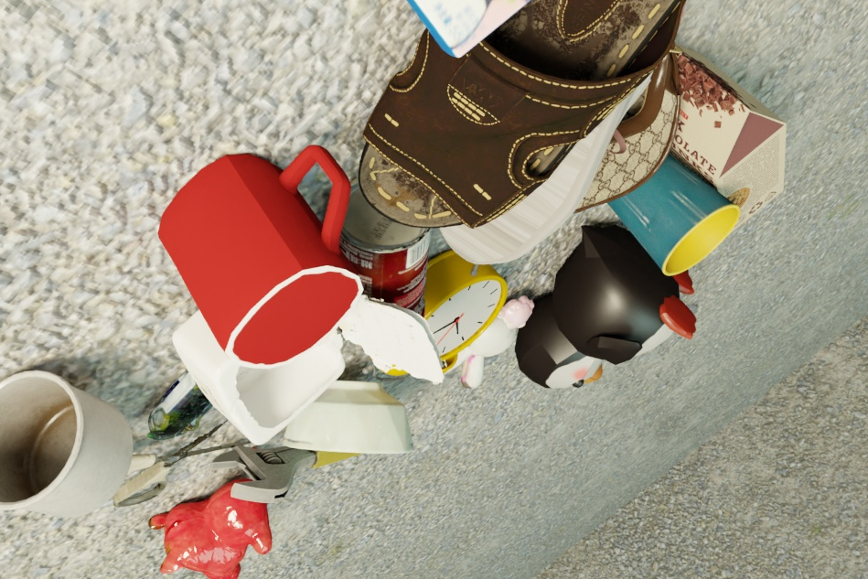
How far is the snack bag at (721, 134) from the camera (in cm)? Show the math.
Endpoints: (674, 57), (784, 174)
Real size ≈ 13.8 cm
Size in the image = √((784 − 674)² + (174 − 57)²) = 161 px
Focal length ≈ 840 px
Depth = focal length × real size / size in the image = 840 × 13.8 / 161 = 72.0 cm
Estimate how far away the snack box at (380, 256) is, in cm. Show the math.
Endpoints: (353, 185), (422, 313)
Real size ≈ 10.5 cm
Size in the image = √((422 − 353)² + (313 − 185)²) = 145 px
Depth = focal length × real size / size in the image = 840 × 10.5 / 145 = 60.8 cm
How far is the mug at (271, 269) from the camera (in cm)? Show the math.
Endpoints: (259, 155), (259, 365)
Real size ≈ 12.3 cm
Size in the image = 365 − 155 = 210 px
Depth = focal length × real size / size in the image = 840 × 12.3 / 210 = 49.2 cm
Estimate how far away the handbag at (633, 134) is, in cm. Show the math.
Endpoints: (676, 61), (577, 210)
Real size ≈ 13.4 cm
Size in the image = √((676 − 577)² + (210 − 61)²) = 179 px
Depth = focal length × real size / size in the image = 840 × 13.4 / 179 = 62.9 cm
